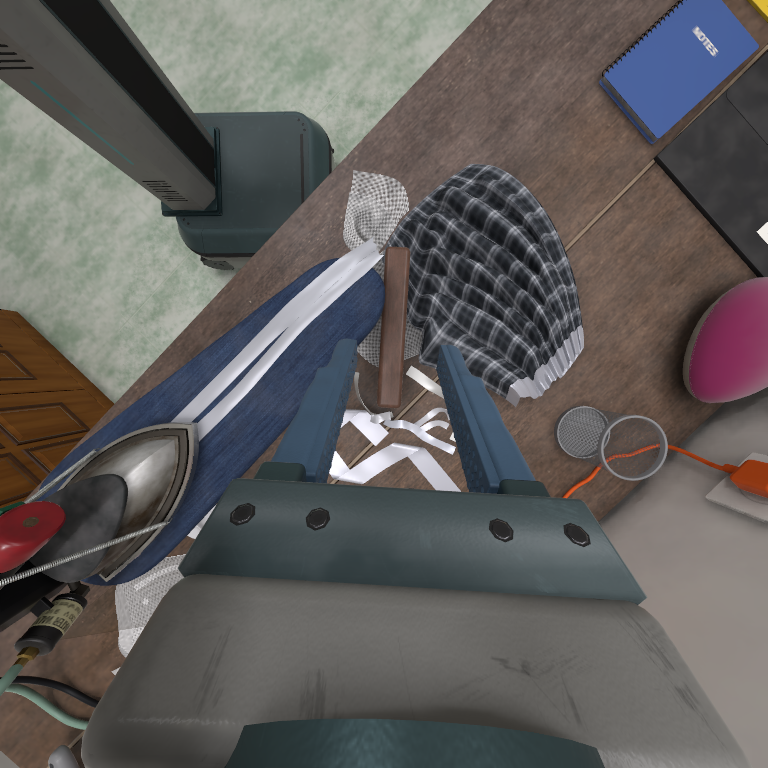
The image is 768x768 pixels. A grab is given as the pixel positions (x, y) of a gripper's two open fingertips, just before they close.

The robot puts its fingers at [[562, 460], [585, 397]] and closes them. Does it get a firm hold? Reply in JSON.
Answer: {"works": false, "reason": "slips"}

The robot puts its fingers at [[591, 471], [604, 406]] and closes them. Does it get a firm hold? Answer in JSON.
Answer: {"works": true}

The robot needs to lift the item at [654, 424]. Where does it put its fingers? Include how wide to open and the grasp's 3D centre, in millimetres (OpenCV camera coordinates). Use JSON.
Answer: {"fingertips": [[602, 473], [624, 410]], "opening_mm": 90, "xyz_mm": [309, 78, 369]}

